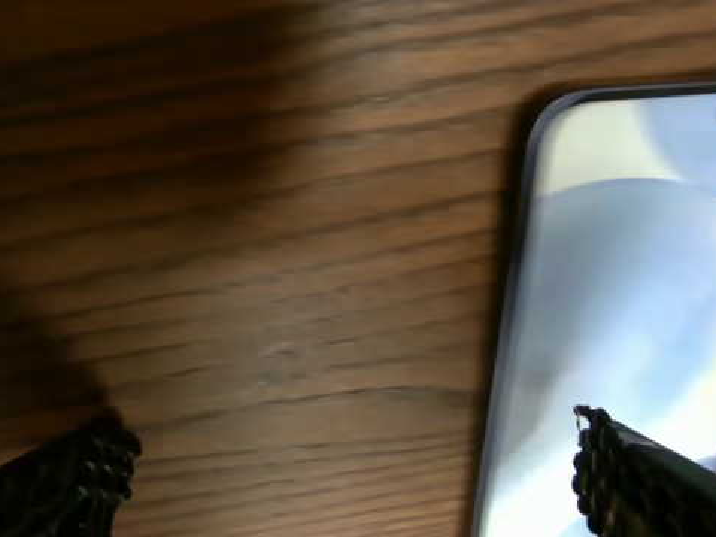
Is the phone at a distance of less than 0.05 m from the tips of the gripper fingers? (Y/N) N
